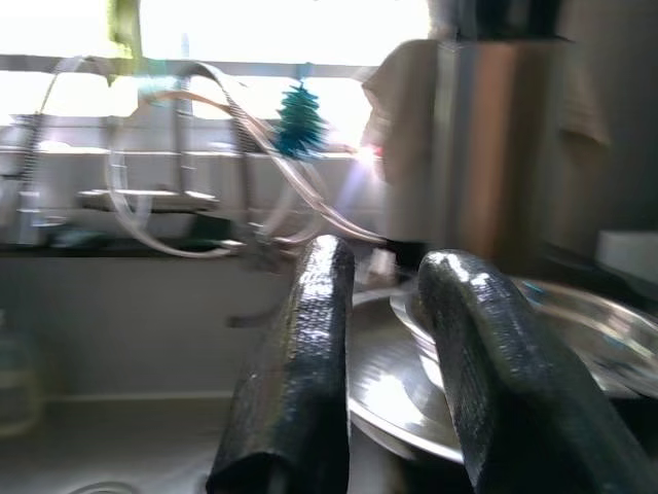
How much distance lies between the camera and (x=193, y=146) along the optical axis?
582 mm

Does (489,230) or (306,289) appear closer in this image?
(306,289)

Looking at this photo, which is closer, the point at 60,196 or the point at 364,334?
the point at 364,334

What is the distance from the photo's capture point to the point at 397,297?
9.93 inches

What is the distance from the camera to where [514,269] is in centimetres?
39.2

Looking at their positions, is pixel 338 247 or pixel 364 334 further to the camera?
pixel 364 334

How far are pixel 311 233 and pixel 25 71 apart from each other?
0.48 m

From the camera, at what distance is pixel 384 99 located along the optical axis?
499 millimetres

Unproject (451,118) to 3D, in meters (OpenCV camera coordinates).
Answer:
(0.115, -0.116, 0.388)

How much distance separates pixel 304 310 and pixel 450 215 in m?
0.36

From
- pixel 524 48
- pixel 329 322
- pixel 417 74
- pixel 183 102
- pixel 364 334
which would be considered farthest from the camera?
pixel 183 102

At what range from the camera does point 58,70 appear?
57.2 cm

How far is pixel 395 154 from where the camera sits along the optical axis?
475mm

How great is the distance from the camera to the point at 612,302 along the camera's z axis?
256mm

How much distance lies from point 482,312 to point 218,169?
0.57 meters

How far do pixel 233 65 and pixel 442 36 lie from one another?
0.32 metres

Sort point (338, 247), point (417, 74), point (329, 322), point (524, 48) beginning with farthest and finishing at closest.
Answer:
point (417, 74) → point (524, 48) → point (338, 247) → point (329, 322)

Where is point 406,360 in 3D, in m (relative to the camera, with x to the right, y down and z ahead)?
(0.051, 0.079, 0.271)

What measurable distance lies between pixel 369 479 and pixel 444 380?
0.17 meters

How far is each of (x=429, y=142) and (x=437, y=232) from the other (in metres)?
0.12

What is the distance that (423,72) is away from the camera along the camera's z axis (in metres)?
0.46

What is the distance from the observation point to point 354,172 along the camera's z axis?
1.969 feet

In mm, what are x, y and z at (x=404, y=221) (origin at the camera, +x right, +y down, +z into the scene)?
(91, -24, 503)
